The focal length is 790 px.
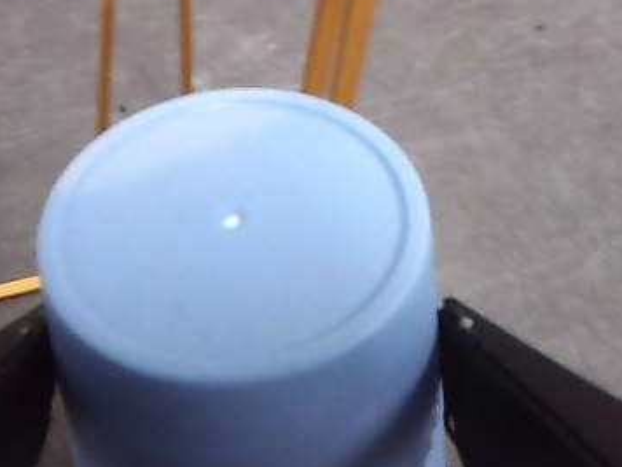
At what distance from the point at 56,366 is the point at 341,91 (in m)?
0.082

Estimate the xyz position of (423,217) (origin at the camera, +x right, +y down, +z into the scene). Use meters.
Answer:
(0.015, -0.002, 0.111)

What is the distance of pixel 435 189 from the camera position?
13.86 inches

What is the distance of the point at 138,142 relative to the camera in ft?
0.388

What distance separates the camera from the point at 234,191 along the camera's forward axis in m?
0.112

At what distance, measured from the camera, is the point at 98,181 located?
0.113 meters

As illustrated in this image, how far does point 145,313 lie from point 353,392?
1.09 inches

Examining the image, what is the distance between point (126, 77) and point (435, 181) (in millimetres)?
157

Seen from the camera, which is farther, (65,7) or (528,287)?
(65,7)

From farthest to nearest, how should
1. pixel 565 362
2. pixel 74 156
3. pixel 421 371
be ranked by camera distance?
pixel 74 156 → pixel 565 362 → pixel 421 371

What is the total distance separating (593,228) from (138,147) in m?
0.271

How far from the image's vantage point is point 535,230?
343 mm

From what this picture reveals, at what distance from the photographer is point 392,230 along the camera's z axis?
108 millimetres

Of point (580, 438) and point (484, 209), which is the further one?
point (484, 209)

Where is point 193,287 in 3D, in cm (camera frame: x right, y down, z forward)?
(-1.5, 0.7, 10.1)

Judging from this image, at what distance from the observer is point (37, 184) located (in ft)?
1.077

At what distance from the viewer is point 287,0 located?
1.443 ft

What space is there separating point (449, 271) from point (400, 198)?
0.216 metres

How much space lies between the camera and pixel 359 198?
11.1cm

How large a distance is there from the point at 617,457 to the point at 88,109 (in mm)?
318

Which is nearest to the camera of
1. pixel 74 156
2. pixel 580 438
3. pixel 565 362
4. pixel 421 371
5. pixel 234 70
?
pixel 580 438

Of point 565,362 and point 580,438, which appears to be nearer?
point 580,438

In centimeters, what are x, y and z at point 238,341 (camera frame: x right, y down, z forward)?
(-0.9, 1.3, 9.7)
